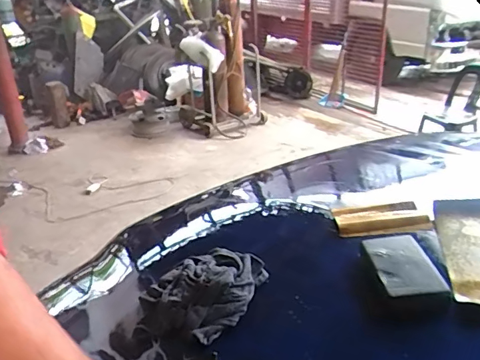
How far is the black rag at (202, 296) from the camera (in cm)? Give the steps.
Endpoints: (152, 336), (256, 256)
Physical size ~ 17.4 cm
Size in the image = sqrt((256 - 152)**2 + (336 - 256)**2) = 131 px
Focal length ~ 460 px
Depth = focal length * physical size / size in the image = 460 * 17.4 / 131 = 61.1 cm
